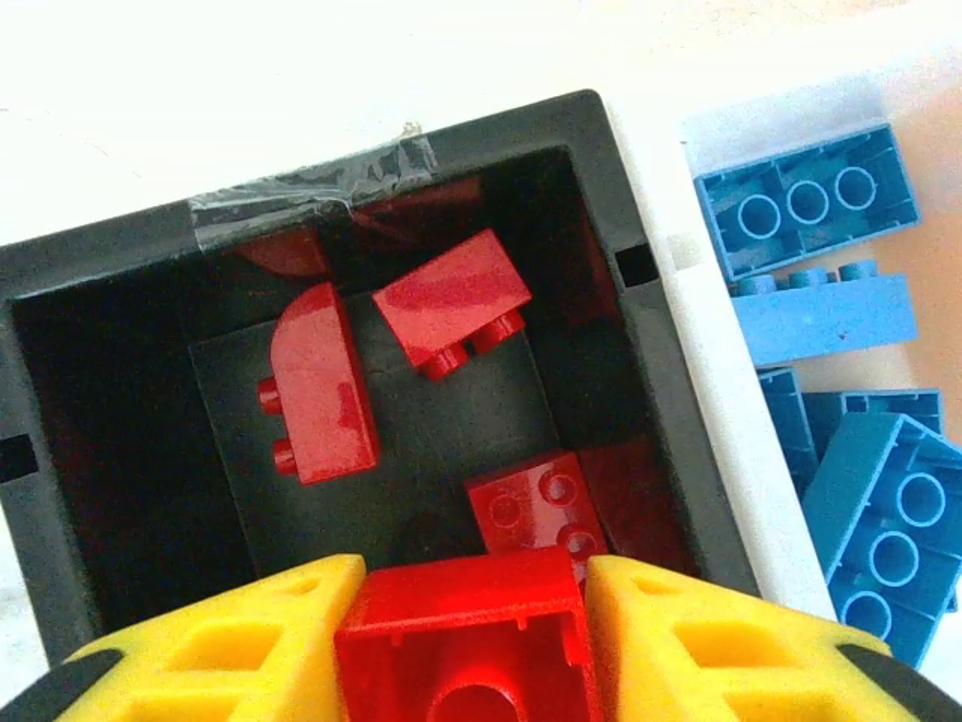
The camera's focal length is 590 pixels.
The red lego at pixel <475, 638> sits 12 mm from the gripper's fingertips.
